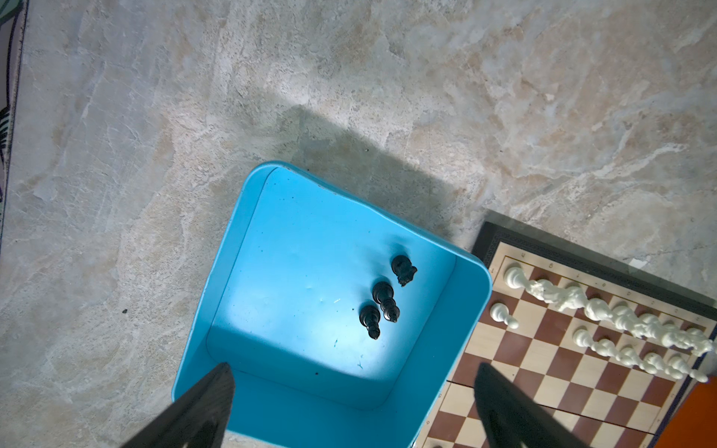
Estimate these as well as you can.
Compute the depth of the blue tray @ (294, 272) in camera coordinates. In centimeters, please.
I'd estimate 22.4 cm.

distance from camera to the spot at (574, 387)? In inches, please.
Maybe 10.2 in.

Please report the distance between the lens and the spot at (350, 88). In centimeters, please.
Maybe 20.1 cm.

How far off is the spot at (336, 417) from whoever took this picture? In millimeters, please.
235 mm.

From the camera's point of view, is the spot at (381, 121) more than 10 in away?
no

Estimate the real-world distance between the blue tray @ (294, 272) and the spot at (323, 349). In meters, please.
The distance is about 0.077 m.

